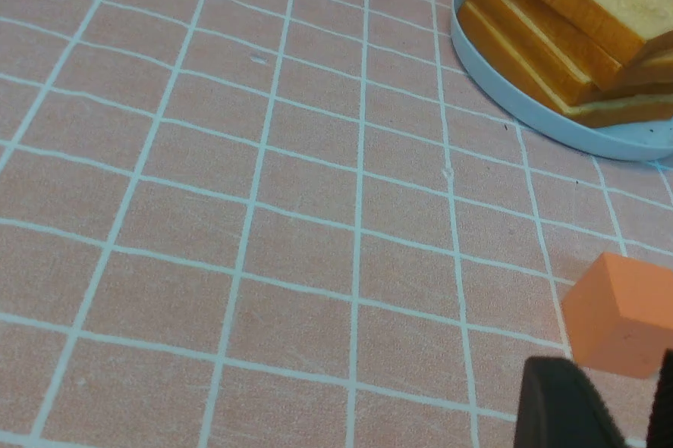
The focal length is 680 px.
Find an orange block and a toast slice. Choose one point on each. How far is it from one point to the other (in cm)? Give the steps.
Orange block: at (623, 335), depth ≈ 28.7 cm
Toast slice: at (656, 106), depth ≈ 44.2 cm
Offset in the image plane ≈ 14.9 cm
Depth offset = 44.2 - 28.7 = 15.5 cm
Distance = √(offset in the image plane² + depth offset²) = √(14.9² + 15.5²) = 21.5 cm
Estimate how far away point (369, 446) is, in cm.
25.8
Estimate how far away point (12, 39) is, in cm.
34.0
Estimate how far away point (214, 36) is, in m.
0.40
